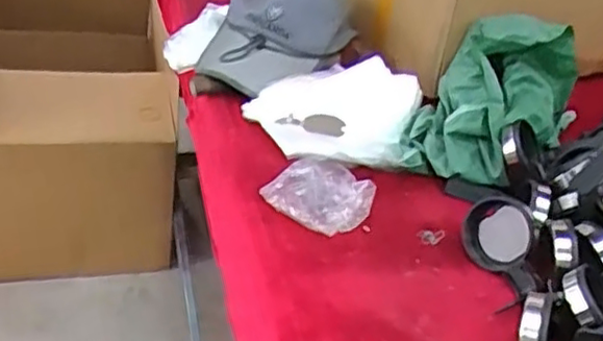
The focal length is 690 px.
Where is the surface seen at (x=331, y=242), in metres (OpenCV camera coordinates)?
(0.030, 0.072, 0.696)

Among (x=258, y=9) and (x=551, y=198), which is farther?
(x=258, y=9)

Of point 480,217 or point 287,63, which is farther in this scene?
point 287,63

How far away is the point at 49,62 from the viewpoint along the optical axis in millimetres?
2510

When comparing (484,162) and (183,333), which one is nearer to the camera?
(484,162)

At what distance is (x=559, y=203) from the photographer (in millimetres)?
731

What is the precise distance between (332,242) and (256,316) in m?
0.11

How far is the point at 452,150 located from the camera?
0.83m

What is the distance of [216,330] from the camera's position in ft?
5.21

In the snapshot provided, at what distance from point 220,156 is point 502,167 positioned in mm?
405

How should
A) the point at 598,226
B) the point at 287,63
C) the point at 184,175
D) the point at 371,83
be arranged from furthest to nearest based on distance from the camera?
the point at 184,175 → the point at 287,63 → the point at 371,83 → the point at 598,226

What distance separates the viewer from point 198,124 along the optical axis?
3.715 ft

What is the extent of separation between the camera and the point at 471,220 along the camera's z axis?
2.342ft

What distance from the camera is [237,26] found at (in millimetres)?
1112

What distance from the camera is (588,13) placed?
1.13 m

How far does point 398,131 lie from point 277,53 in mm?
260

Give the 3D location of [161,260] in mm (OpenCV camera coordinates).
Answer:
(-402, 258, 1956)

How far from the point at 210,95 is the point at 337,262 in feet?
1.32

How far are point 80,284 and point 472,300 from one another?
131.2 cm

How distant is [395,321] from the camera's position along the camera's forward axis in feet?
2.03

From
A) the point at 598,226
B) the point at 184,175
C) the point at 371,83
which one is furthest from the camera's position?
the point at 184,175

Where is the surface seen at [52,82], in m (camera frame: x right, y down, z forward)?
(-0.655, -0.231, 1.782)

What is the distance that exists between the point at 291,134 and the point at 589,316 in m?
0.41
